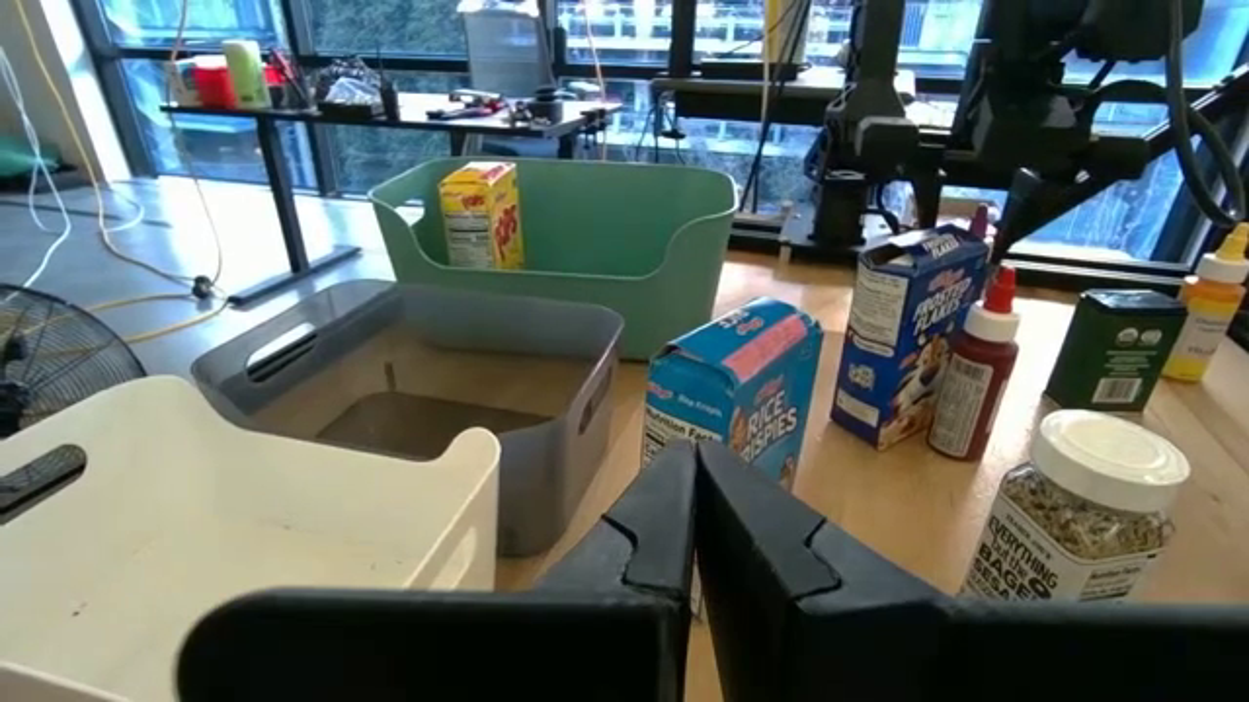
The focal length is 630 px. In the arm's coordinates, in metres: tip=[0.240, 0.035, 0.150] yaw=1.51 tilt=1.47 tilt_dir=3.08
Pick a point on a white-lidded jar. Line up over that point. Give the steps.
White-lidded jar: at (1078, 527)
Going straight down, the gripper lands: below the picture
Offset right in the picture ≈ 0.148 m
Offset up in the picture ≈ 0.081 m
Picture right, in the arm's axes = (cos(yaw), sin(yaw)) = (cos(1.51), sin(1.51)) = (0.061, 0.998)
Picture up, in the arm's axes = (-sin(yaw), cos(yaw)) = (-0.998, 0.061)
Move = offset right * picture right + offset up * picture up = 0.148 * (0.061, 0.998) + 0.081 * (-0.998, 0.061) = (-0.072, 0.153) m
New position = tip + move = (0.240, 0.035) + (-0.072, 0.153) = (0.168, 0.188) m
Length of the move = sqrt((-0.072)^2 + 0.153^2) = 0.169 m
Lined up to begin with (within 0.02 m)? 0.169 >= 0.02, so no
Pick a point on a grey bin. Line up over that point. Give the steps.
Grey bin: at (393, 363)
Going straight down, the gripper lands: below the picture
Offset right in the picture ≈ -0.171 m
Offset up in the picture ≈ 0.304 m
Picture right, in the arm's axes = (cos(yaw), sin(yaw)) = (cos(1.51), sin(1.51)) = (0.061, 0.998)
Picture up, in the arm's axes = (-sin(yaw), cos(yaw)) = (-0.998, 0.061)
Move = offset right * picture right + offset up * picture up = -0.171 * (0.061, 0.998) + 0.304 * (-0.998, 0.061) = (-0.314, -0.152) m
New position = tip + move = (0.240, 0.035) + (-0.314, -0.152) = (-0.074, -0.117) m
Length of the move = sqrt((-0.314)^2 + (-0.152)^2) = 0.349 m
Lined up to begin with (within 0.02 m)? 0.349 >= 0.02, so no
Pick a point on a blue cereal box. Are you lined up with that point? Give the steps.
Blue cereal box: at (922, 272)
Going straight down, the gripper lands: below the picture
Offset right in the picture ≈ 0.150 m
Offset up in the picture ≈ 0.244 m
Picture right, in the arm's axes = (cos(yaw), sin(yaw)) = (cos(1.51), sin(1.51)) = (0.061, 0.998)
Picture up, in the arm's axes = (-sin(yaw), cos(yaw)) = (-0.998, 0.061)
Move = offset right * picture right + offset up * picture up = 0.150 * (0.061, 0.998) + 0.244 * (-0.998, 0.061) = (-0.234, 0.165) m
New position = tip + move = (0.240, 0.035) + (-0.234, 0.165) = (0.006, 0.200) m
Length of the move = sqrt((-0.234)^2 + 0.165^2) = 0.286 m
Lined up (within 0.02 m)? 0.286 >= 0.02, so no
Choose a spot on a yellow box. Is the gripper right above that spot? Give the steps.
Yellow box: at (479, 195)
Going straight down, the gripper lands: below the picture
Offset right in the picture ≈ -0.126 m
Offset up in the picture ≈ 0.397 m
Picture right, in the arm's axes = (cos(yaw), sin(yaw)) = (cos(1.51), sin(1.51)) = (0.061, 0.998)
Picture up, in the arm's axes = (-sin(yaw), cos(yaw)) = (-0.998, 0.061)
Move = offset right * picture right + offset up * picture up = -0.126 * (0.061, 0.998) + 0.397 * (-0.998, 0.061) = (-0.404, -0.102) m
New position = tip + move = (0.240, 0.035) + (-0.404, -0.102) = (-0.164, -0.067) m
Length of the move = sqrt((-0.404)^2 + (-0.102)^2) = 0.417 m
Lined up (within 0.02 m)? 0.417 >= 0.02, so no
